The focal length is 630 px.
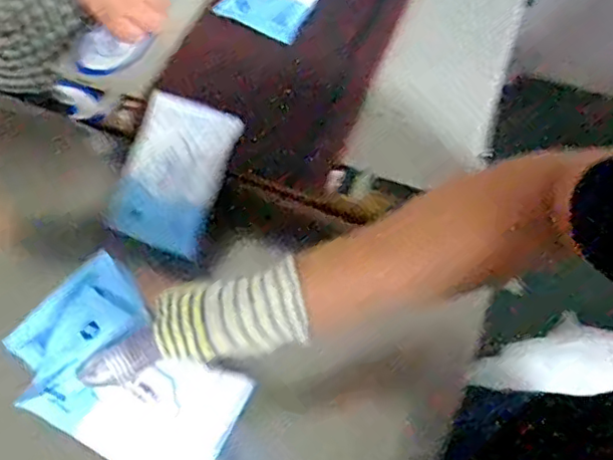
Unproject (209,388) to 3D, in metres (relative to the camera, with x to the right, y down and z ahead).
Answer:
(-0.066, 0.106, 0.433)

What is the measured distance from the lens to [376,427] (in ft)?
2.051

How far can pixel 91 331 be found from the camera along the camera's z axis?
0.426 m

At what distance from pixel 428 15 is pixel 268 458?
44.9 centimetres

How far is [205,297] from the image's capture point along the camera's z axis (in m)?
0.411

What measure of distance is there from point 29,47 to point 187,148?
0.245m

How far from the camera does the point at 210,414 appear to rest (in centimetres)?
42.9

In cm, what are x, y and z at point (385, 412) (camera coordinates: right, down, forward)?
(7.7, 17.5, 62.2)

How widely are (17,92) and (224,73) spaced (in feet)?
0.933

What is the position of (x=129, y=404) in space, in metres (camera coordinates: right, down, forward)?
(-0.115, 0.112, 0.419)

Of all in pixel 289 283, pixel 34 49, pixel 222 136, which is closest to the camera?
pixel 289 283

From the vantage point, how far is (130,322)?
0.432 meters

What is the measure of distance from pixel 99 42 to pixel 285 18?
20.4 cm

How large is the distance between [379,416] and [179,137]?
1.086 feet

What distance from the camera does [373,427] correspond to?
62.5 centimetres

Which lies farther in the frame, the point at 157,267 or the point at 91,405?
the point at 157,267

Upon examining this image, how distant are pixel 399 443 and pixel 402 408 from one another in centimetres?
3.5

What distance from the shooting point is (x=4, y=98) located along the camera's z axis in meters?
0.789

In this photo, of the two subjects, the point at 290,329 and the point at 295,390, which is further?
the point at 295,390

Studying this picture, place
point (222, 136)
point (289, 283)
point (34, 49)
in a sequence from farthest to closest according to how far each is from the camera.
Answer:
point (34, 49)
point (222, 136)
point (289, 283)

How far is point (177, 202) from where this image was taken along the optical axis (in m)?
0.590

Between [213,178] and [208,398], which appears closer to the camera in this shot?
[208,398]

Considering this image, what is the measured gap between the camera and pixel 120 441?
0.416 metres
